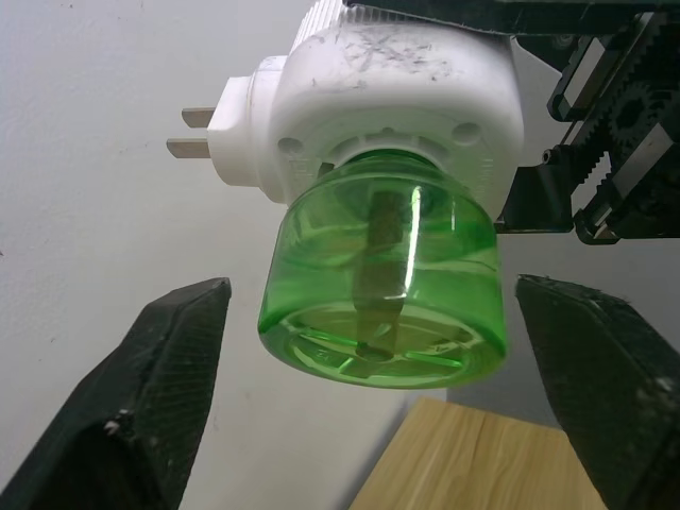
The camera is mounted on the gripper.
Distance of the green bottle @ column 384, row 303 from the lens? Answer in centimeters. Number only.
6.6
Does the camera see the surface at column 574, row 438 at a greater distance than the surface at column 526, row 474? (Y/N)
N.
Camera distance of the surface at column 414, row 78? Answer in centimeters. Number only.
7.5
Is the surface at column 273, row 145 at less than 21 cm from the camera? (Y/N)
Y.
